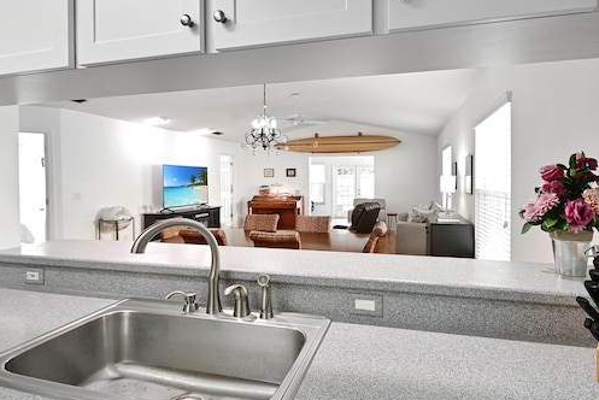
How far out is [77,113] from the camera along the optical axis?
536cm

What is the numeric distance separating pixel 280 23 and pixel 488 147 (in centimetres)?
342

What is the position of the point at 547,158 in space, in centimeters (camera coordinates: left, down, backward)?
(-153, -26, -206)

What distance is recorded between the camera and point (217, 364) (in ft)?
3.96

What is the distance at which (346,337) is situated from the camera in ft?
3.42

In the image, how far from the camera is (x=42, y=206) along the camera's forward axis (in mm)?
5092

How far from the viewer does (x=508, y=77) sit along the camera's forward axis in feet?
9.05

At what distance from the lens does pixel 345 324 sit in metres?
1.14

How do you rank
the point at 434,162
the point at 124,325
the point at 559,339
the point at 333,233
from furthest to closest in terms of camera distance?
the point at 434,162 > the point at 333,233 > the point at 124,325 > the point at 559,339

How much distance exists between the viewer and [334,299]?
1187 millimetres

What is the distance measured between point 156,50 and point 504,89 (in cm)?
288

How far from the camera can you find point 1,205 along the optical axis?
1.85 metres

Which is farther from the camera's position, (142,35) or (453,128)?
(453,128)

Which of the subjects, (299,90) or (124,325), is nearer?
(124,325)

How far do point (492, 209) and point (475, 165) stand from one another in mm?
801

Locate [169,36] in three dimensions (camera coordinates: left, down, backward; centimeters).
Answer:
(37, -47, -102)

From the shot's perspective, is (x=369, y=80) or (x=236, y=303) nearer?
(x=236, y=303)

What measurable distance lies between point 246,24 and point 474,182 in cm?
396

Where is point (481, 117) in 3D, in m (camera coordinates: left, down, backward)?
(-1.93, -0.88, -3.57)

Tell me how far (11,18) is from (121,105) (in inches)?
173

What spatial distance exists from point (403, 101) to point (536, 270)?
445 cm

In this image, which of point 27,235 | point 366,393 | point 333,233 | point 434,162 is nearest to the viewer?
point 366,393

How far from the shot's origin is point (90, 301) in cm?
145
